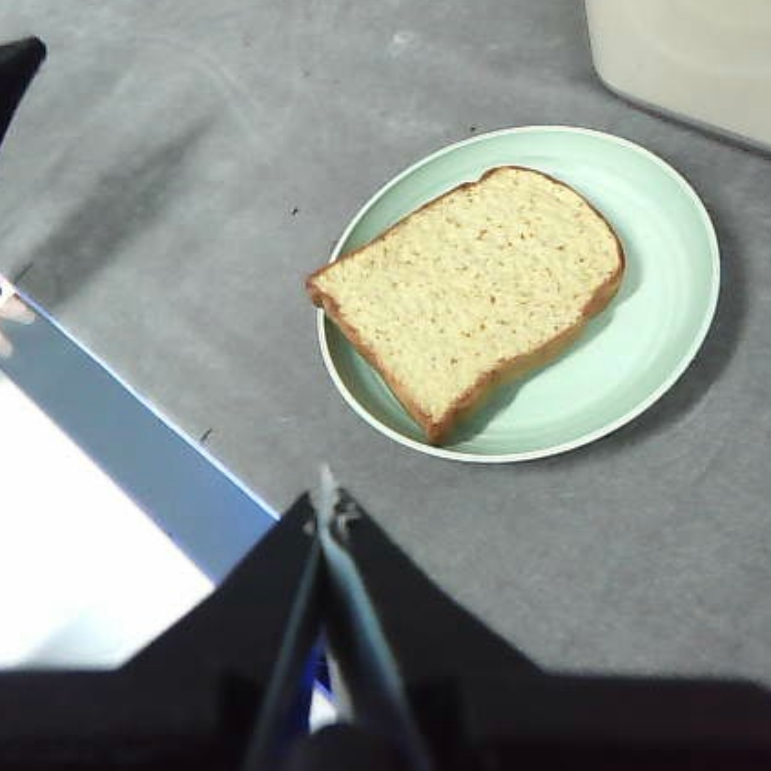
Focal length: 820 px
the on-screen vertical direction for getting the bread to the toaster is up
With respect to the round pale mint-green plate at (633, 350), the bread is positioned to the left in the frame.
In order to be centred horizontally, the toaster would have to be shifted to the left.
